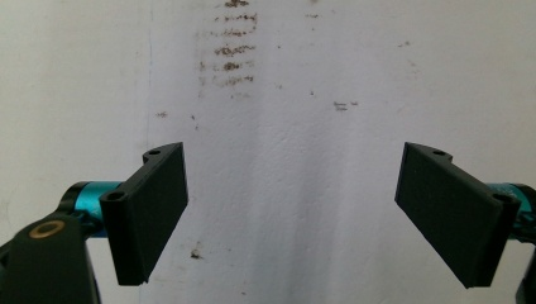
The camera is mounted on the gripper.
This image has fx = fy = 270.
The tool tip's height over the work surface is 7.5cm.
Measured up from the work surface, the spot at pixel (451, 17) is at 0.0cm.
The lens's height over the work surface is 18.8cm.
